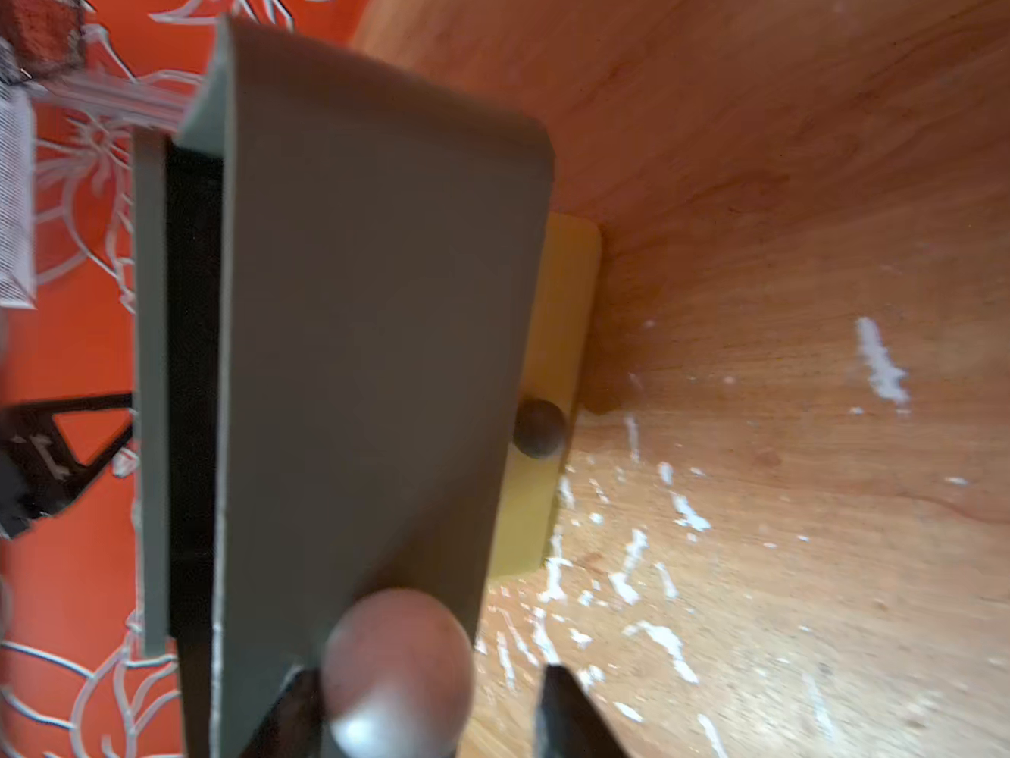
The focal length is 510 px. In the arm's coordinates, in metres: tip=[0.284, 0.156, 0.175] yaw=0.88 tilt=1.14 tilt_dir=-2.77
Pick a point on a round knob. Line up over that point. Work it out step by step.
Round knob: at (398, 704)
Going straight down, the gripper lands at: (870, 573)
Error right in the picture ≈ 0.008 m (as if seen from straight overhead; perspective puts the point's pixel left of the landing spot)
Error up in the picture ≈ 0.005 m (as if seen from straight overhead; perspective puts the point's pixel below the landing spot)
Picture right, in the arm's axes = (cos(yaw), sin(yaw)) = (cos(0.88), sin(0.88)) = (0.637, 0.771)
Picture up, in the arm's axes = (-sin(yaw), cos(yaw)) = (-0.771, 0.637)
Move = error right · picture right + error up · picture up = 0.008 · (0.637, 0.771) + 0.005 · (-0.771, 0.637) = (0.001, 0.009) m
New position = tip + move = (0.284, 0.156) + (0.001, 0.009) = (0.285, 0.165) m
Distance to move = √(0.001² + 0.009²) = 0.009 m
Already lined up (within 0.02 m)? 0.009 < 0.02, so yes
